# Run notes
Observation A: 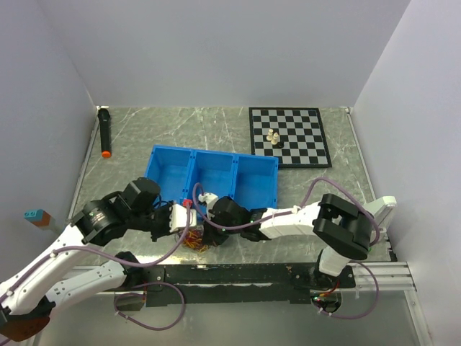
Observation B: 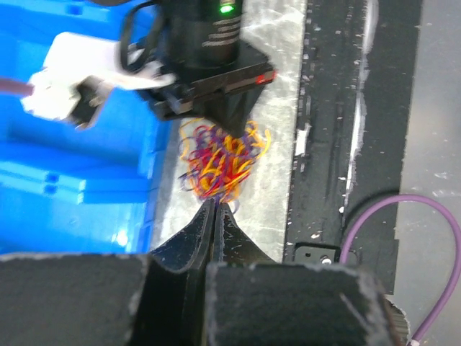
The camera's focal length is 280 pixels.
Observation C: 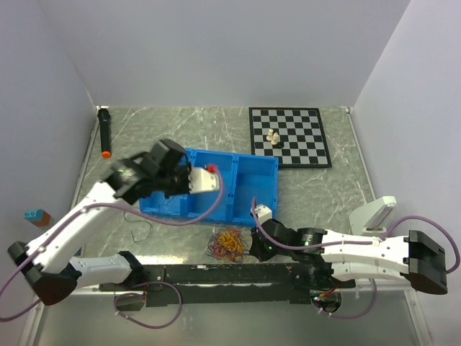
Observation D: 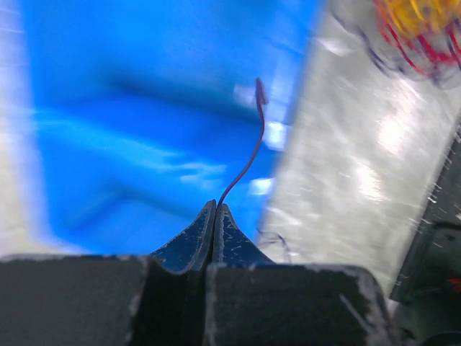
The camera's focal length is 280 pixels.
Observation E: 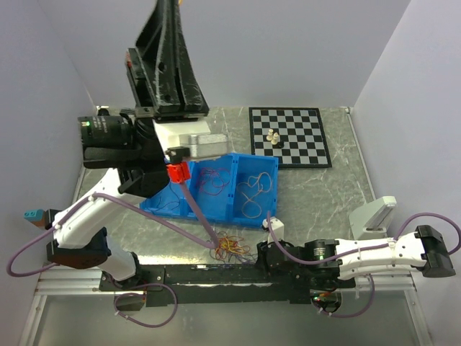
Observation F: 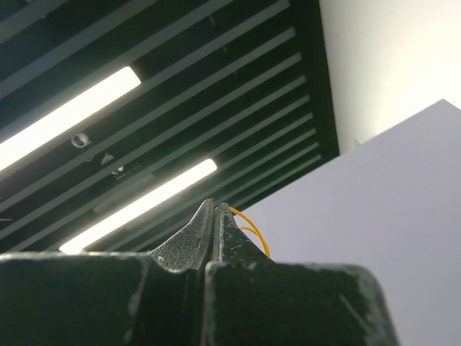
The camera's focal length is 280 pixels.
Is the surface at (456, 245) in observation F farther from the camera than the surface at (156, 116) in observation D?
yes
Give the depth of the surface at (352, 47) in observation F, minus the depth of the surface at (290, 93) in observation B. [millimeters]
903 millimetres
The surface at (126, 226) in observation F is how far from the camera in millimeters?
1900 millimetres
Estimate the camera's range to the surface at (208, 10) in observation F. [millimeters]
1137 millimetres
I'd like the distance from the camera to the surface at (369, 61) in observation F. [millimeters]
1161 millimetres
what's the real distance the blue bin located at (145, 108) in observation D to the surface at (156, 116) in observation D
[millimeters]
28 millimetres
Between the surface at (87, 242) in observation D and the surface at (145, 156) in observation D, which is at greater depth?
the surface at (87, 242) in observation D
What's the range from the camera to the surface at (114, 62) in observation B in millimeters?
168 millimetres
